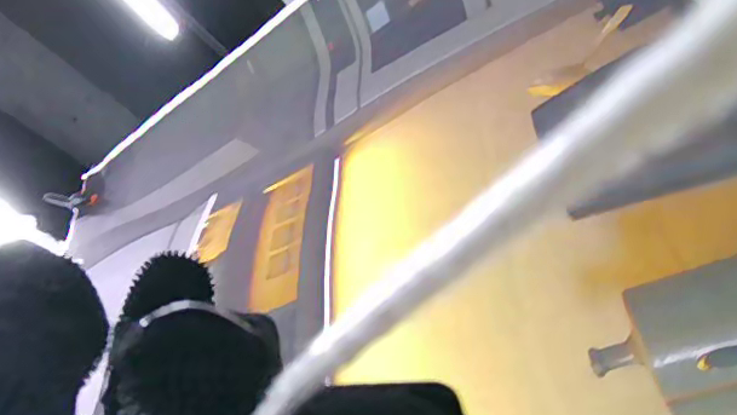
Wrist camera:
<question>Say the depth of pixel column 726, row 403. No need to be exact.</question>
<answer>16in</answer>
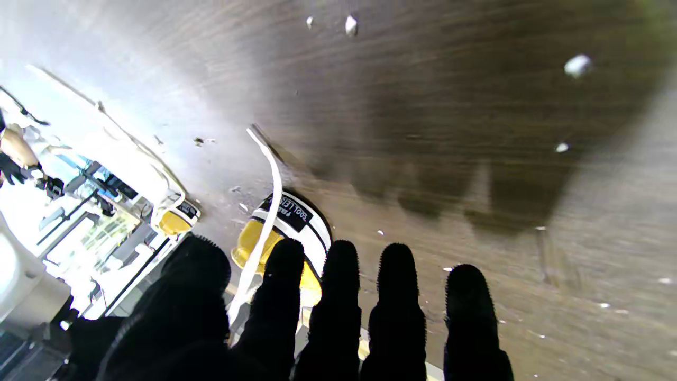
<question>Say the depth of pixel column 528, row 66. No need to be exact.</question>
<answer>3in</answer>
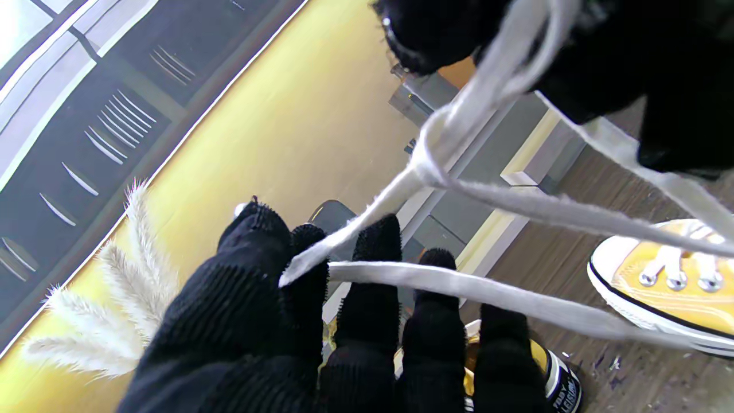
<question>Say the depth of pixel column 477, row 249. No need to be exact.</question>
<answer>19in</answer>
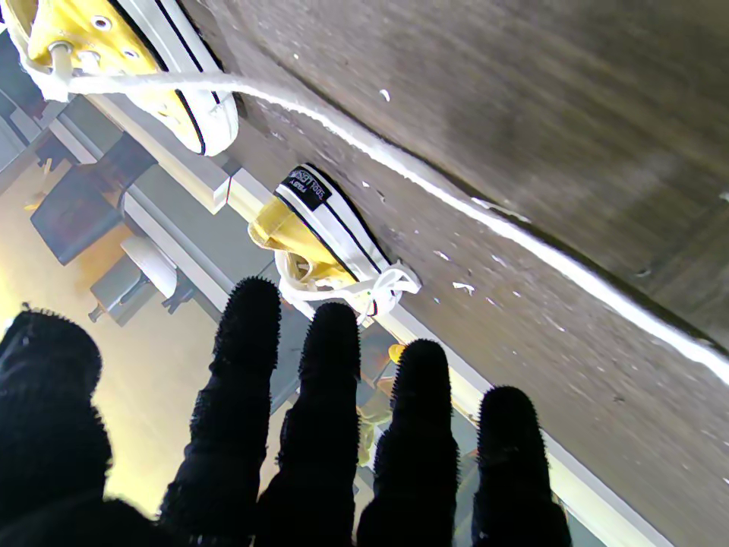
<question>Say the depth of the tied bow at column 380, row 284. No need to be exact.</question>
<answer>14in</answer>
